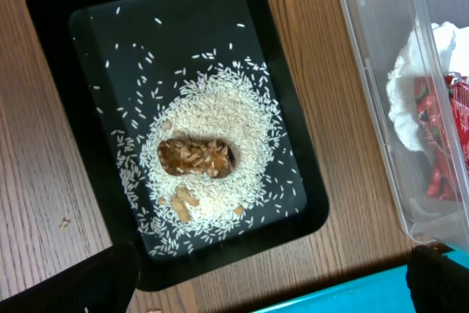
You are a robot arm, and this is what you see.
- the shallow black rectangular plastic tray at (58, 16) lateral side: left
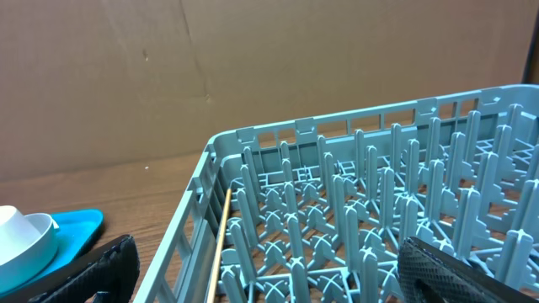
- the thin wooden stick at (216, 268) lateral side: left
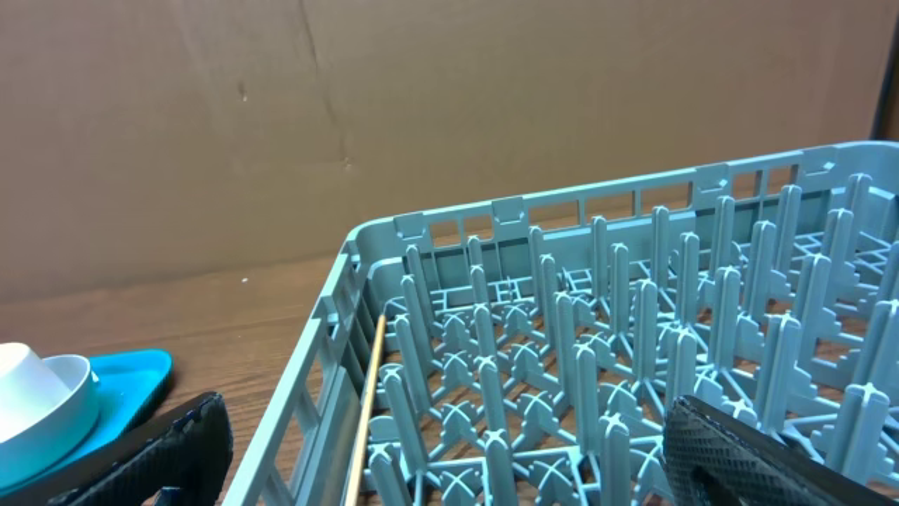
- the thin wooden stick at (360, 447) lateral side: left
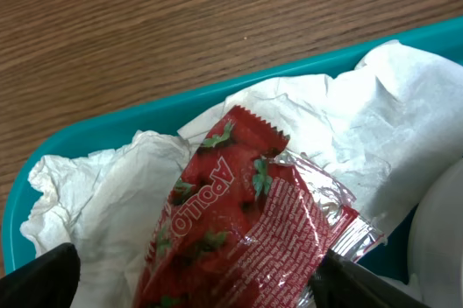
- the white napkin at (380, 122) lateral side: right
